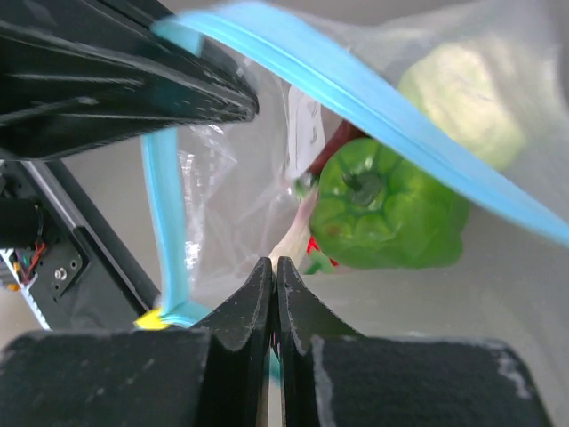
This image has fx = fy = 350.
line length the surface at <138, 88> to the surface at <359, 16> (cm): 26.4
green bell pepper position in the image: <391, 213>
